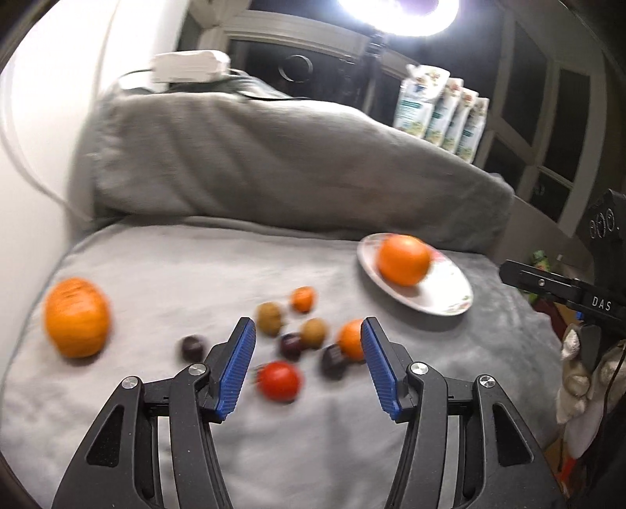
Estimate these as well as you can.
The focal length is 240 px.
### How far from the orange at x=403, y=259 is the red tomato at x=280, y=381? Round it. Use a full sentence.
Measured point to point, the red tomato at x=280, y=381 and the orange at x=403, y=259 are 19 cm apart.

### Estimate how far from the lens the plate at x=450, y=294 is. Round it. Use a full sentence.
The z-distance from the camera to the plate at x=450, y=294 is 30 cm.

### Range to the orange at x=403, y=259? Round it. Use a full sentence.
The distance from the camera to the orange at x=403, y=259 comes out to 26 cm.

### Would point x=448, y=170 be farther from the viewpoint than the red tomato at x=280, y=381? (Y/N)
Y

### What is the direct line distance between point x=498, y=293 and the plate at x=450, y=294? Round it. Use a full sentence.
As the crow flies, point x=498, y=293 to the plate at x=450, y=294 is 18 cm.

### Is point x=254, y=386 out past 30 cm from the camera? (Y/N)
N

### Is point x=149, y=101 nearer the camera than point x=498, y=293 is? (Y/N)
Y

